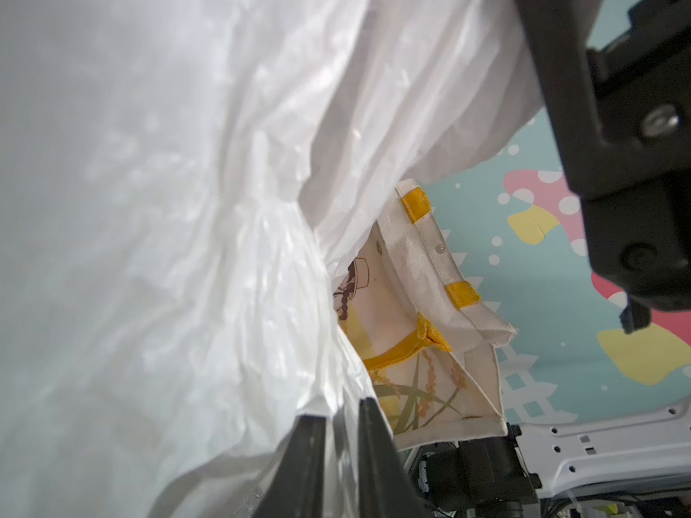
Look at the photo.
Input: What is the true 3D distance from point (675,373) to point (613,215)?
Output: Approx. 66.3 centimeters
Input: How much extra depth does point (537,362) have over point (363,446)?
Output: Approx. 53.9 centimeters
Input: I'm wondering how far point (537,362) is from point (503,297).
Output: Approx. 13.8 centimeters
